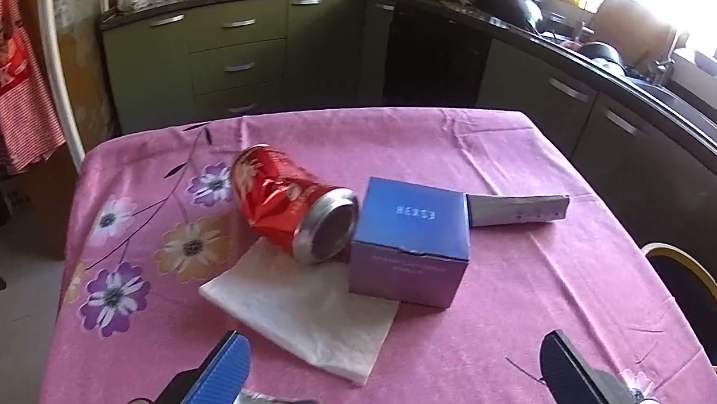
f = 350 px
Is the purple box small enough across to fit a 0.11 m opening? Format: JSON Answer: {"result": true}
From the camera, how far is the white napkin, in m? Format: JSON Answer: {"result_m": 0.236}
